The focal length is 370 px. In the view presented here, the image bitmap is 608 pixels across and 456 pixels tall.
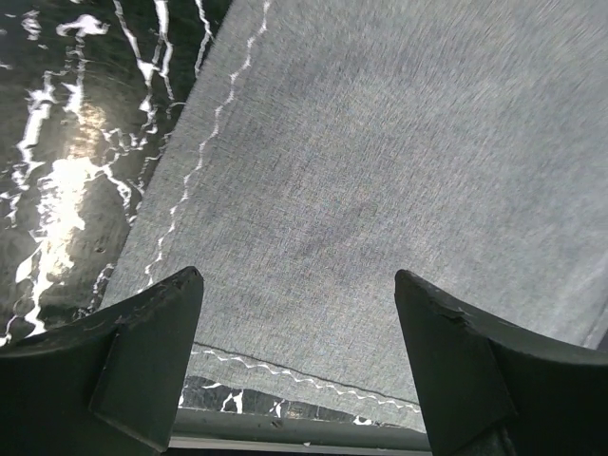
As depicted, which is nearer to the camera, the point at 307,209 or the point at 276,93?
the point at 276,93

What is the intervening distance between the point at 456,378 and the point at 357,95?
210 mm

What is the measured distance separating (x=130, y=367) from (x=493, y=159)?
12.14 inches

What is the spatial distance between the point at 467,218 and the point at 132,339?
11.42 inches

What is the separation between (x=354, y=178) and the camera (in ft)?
0.887

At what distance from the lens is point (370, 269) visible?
0.970 feet

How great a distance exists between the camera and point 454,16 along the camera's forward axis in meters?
0.262

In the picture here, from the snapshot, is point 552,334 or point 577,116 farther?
point 552,334

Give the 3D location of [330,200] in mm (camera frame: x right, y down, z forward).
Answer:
(18, -22, 269)

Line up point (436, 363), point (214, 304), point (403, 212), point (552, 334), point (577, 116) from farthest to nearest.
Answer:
point (552, 334) > point (577, 116) > point (403, 212) > point (214, 304) > point (436, 363)

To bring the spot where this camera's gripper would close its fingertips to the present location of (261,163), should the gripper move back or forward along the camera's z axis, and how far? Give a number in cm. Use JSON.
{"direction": "forward", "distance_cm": 9.7}

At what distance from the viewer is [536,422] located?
2.44 inches

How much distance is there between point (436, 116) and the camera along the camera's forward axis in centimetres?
27.8

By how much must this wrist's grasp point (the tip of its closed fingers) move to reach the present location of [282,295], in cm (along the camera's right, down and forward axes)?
(-1.5, 2.9, 12.8)

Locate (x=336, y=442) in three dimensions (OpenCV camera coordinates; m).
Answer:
(0.029, 0.192, 0.335)

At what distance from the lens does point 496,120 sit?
297 millimetres

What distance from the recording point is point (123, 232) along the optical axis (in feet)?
0.757

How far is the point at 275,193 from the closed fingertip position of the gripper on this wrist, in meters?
0.117

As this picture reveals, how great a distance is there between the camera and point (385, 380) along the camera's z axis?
0.332 metres

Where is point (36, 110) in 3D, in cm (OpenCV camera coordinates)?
(-14.7, -6.6, 20.0)

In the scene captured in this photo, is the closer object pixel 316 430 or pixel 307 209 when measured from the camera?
pixel 307 209

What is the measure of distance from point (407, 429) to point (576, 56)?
14.45 inches

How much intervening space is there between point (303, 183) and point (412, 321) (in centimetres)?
15.1

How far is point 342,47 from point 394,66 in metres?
0.041

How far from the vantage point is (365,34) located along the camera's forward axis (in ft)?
0.807

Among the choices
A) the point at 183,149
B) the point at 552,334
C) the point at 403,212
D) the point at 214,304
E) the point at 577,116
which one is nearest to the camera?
the point at 183,149

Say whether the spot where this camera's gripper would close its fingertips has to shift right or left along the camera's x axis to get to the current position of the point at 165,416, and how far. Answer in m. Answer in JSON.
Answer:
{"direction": "left", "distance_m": 0.040}
